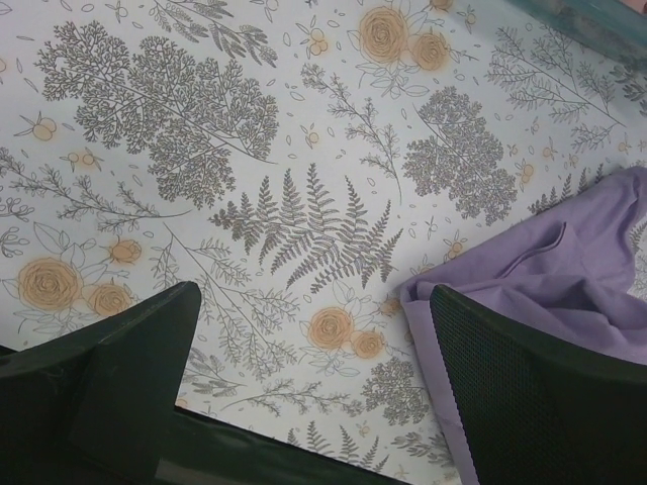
Of the pair pixel (340,319) and pixel (208,93), the one farther out is pixel (340,319).
In this image, the depth of pixel (320,274) is roughly 327 mm.
Pixel (183,71) lies at roughly 266 mm from the camera.
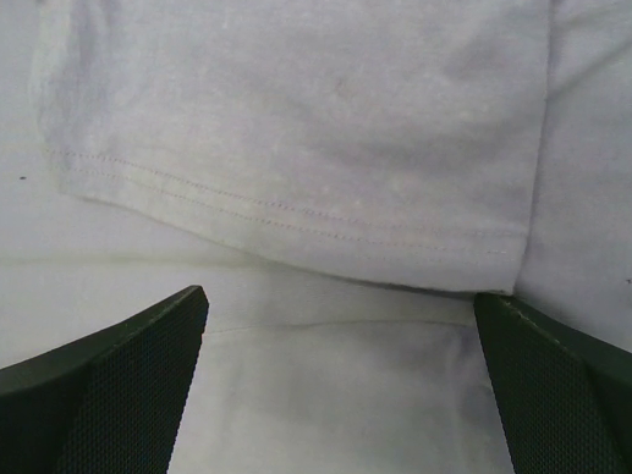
Of the pair pixel (257,341) and pixel (516,45), the one farther out is pixel (257,341).
In this image, the depth of pixel (119,306) is roughly 222 mm.
Pixel (468,346) lies at roughly 153 mm from the camera.
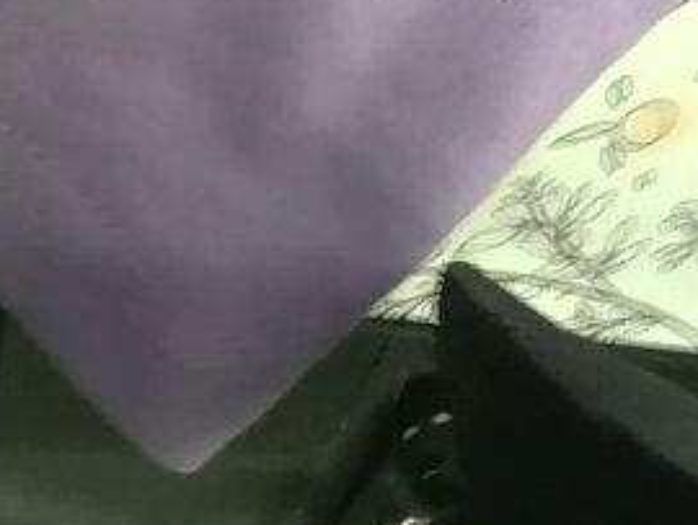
Of the pair pixel (262,45) and pixel (606,71), the one farther out is pixel (606,71).
In this image, the depth of pixel (319,133) is roughly 142 mm.
Pixel (541,257) lies at roughly 174 mm from the camera.
